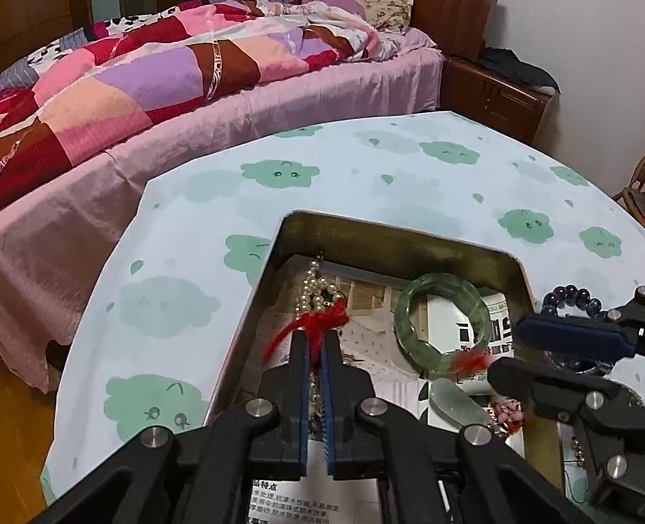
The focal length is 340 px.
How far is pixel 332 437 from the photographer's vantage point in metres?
0.074

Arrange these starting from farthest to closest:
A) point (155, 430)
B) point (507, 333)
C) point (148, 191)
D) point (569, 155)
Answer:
point (569, 155) > point (148, 191) > point (507, 333) > point (155, 430)

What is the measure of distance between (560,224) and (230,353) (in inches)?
12.86

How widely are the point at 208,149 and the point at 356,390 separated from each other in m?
0.750

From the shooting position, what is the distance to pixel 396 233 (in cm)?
19.3

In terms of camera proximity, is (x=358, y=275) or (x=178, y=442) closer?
(x=178, y=442)

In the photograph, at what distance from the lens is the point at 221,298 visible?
0.195 meters

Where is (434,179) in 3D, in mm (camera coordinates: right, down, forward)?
(108, -79, 305)

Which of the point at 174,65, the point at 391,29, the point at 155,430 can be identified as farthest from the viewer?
the point at 391,29

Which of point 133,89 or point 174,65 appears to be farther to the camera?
point 174,65

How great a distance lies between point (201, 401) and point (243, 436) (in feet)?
0.312

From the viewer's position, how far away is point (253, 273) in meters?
0.210

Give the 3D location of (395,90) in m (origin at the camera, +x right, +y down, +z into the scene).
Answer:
(0.290, -0.663, 1.171)

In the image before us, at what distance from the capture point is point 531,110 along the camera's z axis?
3.826ft

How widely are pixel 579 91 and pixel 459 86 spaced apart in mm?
700

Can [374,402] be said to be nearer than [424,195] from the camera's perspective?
Yes

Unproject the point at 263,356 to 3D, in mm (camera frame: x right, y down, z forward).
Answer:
(-31, 51, 173)

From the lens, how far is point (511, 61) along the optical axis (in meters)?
1.267

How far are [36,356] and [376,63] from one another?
1.433 metres

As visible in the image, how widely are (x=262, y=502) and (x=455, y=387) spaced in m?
0.111

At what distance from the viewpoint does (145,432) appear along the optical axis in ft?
0.211

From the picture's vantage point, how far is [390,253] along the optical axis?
204mm

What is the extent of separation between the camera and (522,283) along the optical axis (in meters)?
0.174
